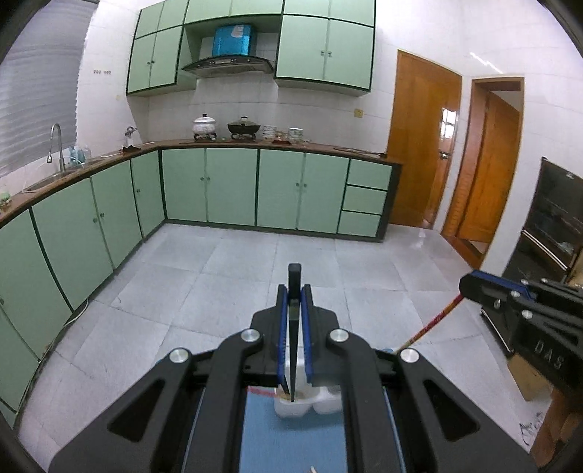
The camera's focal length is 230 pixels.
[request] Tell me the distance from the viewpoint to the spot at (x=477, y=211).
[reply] approx. 2.21 m
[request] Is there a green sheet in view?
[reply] no
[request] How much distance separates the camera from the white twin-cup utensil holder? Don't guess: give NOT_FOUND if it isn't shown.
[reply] approx. 0.28 m
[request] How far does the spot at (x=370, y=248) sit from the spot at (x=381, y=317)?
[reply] approx. 0.85 m
